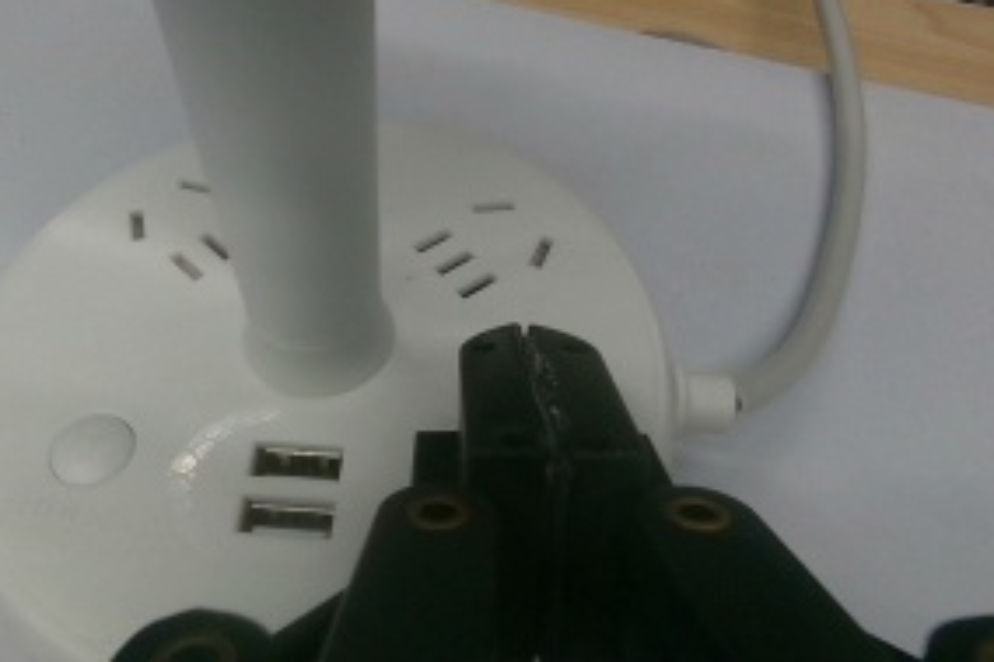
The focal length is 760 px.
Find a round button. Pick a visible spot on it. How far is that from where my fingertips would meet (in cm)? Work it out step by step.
Where the fingertips would meet: pixel (507, 397), depth ≈ 11.2 cm
Round button: pixel (96, 443), depth ≈ 11.3 cm
Forward = object depth − fingertip depth = 11.3 − 11.2 = 0.1 cm
Right of the fingertips ≈ -6.1 cm
Down from the fingertips ≈ 0.7 cm
Straight-line distance = √(forward² + right² + down²) = √(0.1² + (-6.1)² + 0.7²) = 6.1 cm
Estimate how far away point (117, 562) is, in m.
0.104
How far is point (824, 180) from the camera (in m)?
0.198
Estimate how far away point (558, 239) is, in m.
0.141
